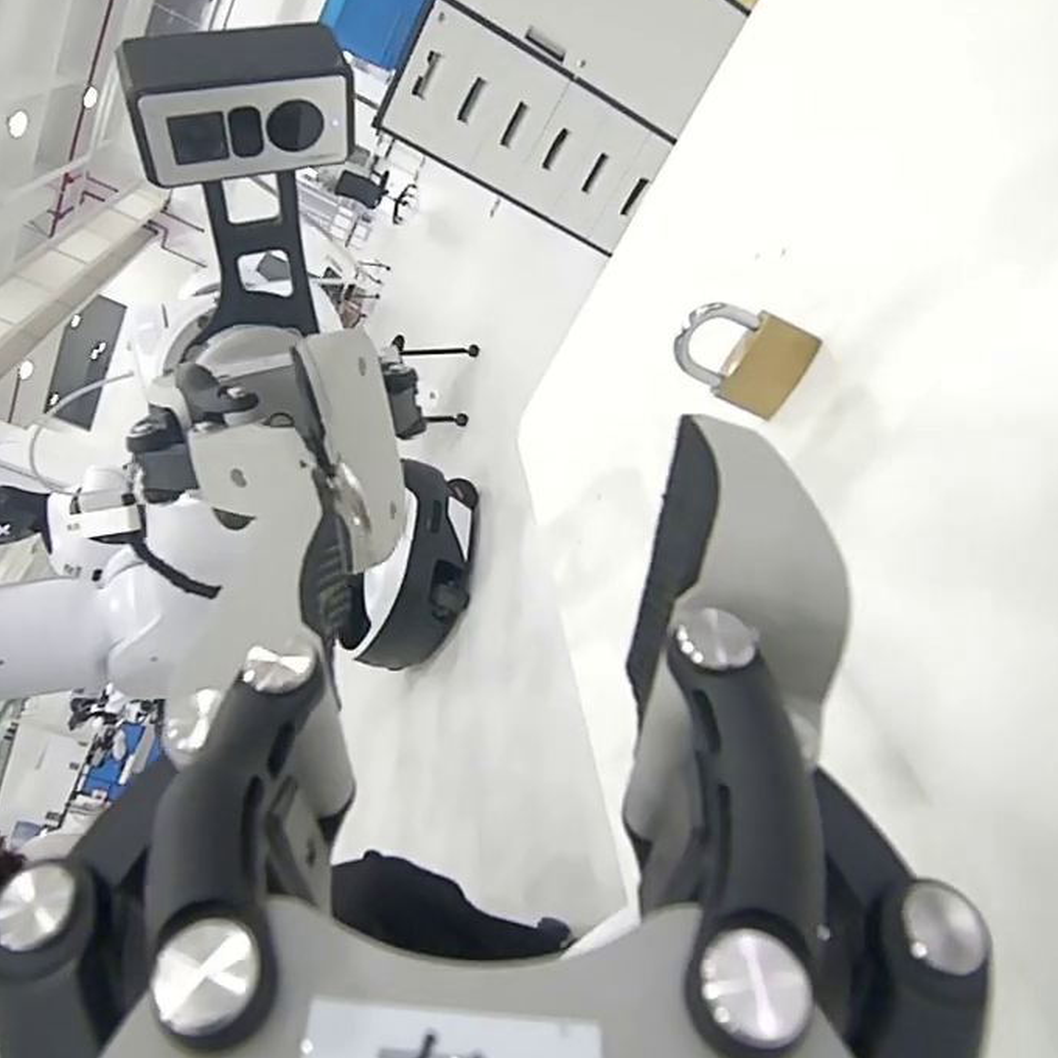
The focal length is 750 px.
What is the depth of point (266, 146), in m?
0.23
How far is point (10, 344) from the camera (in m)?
5.19
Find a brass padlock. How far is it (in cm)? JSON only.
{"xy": [763, 361], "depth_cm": 32.9}
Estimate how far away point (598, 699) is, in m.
0.39
